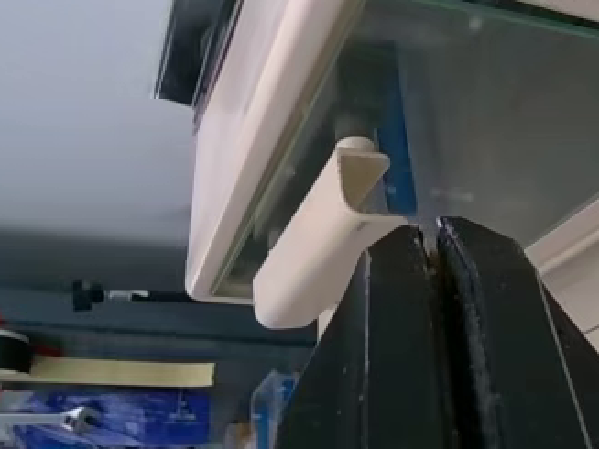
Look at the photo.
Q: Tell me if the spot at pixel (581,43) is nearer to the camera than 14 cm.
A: No.
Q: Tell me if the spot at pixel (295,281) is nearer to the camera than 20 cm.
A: No.
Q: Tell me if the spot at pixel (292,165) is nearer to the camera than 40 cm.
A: Yes.
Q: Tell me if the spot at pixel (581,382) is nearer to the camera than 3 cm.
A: No.
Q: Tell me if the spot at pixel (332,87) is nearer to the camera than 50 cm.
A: Yes.
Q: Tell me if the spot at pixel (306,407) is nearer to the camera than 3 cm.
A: No.
